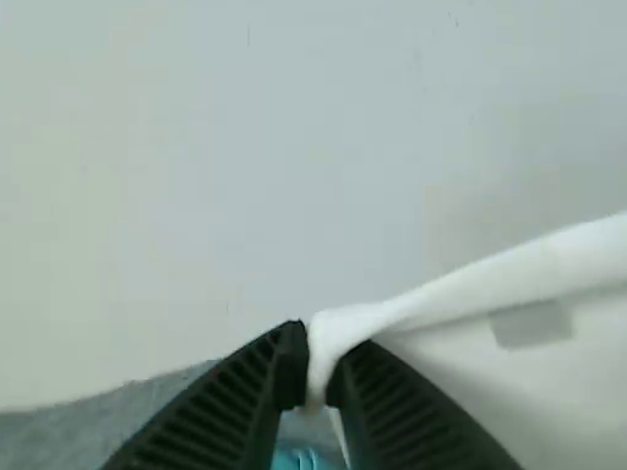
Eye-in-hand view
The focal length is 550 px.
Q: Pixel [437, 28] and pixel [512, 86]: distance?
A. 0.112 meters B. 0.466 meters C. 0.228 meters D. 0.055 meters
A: D
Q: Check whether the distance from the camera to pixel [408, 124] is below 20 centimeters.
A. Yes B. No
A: B
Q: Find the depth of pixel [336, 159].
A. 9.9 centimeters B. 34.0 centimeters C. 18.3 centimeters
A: B
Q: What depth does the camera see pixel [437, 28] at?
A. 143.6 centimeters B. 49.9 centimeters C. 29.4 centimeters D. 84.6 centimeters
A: C
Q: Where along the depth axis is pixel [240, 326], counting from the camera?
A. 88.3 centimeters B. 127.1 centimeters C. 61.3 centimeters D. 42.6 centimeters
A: D
